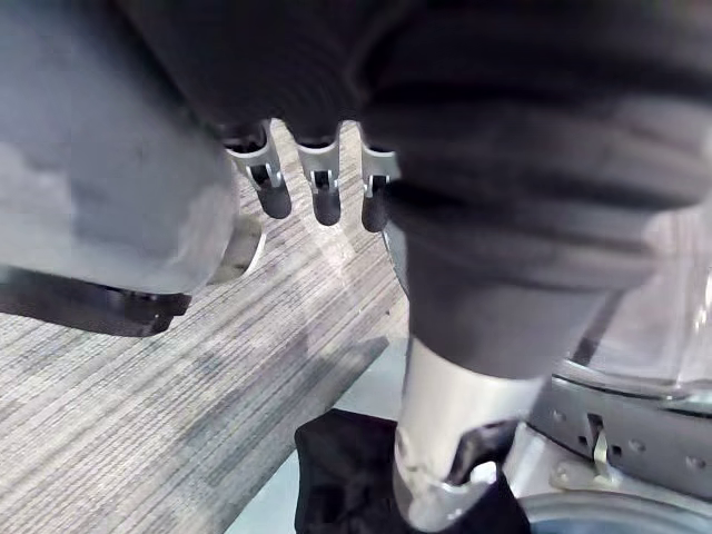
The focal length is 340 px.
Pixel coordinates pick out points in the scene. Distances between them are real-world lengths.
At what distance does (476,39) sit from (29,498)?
1.760 feet

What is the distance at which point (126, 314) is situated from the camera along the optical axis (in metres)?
0.11

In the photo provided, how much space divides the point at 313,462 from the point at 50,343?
305 mm

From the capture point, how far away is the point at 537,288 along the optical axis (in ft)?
0.17

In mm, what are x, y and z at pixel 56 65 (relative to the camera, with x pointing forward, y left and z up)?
(61, 56, 39)

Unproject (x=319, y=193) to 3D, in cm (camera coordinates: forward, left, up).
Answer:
(16.9, 2.2, 4.3)

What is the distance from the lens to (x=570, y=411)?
28.3cm

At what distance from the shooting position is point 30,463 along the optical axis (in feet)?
1.13

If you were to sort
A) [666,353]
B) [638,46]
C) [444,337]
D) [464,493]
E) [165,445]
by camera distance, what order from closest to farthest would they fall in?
[638,46] < [444,337] < [464,493] < [666,353] < [165,445]

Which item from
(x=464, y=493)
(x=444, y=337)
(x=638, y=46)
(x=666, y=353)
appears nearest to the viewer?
(x=638, y=46)

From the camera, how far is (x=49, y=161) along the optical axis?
6.8 centimetres

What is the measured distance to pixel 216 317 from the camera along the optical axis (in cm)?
44.7

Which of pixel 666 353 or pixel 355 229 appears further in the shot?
pixel 355 229

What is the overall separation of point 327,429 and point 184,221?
0.34 metres

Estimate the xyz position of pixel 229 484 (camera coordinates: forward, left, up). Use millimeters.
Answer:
(454, 180, -278)

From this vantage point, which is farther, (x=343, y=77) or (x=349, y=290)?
(x=349, y=290)

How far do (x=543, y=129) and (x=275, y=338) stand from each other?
48.7 cm

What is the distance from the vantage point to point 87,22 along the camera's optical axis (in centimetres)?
6.0

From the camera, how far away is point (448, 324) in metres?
0.06

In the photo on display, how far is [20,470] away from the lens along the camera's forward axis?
338mm

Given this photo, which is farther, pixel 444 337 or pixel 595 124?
pixel 444 337

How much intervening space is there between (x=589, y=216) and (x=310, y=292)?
0.49 meters

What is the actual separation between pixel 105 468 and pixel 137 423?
0.06 meters
